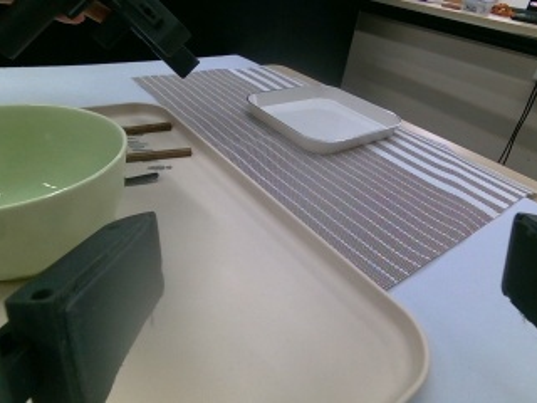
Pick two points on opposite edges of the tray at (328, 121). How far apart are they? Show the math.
Physical span ≈ 17.4 cm
Edge pixels: (262, 120), (400, 120)
Span in the image = 400 - 262 = 138 px
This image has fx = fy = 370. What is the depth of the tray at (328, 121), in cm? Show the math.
Distance = focal length × physical span / span in the image = 370 × 17.4 / 138 = 46.7 cm
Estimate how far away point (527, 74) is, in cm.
121.7
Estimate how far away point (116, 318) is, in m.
0.07
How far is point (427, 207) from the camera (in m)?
0.32
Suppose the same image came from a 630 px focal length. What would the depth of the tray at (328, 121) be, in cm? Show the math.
Distance = focal length × physical span / span in the image = 630 × 17.4 / 138 = 79.4 cm
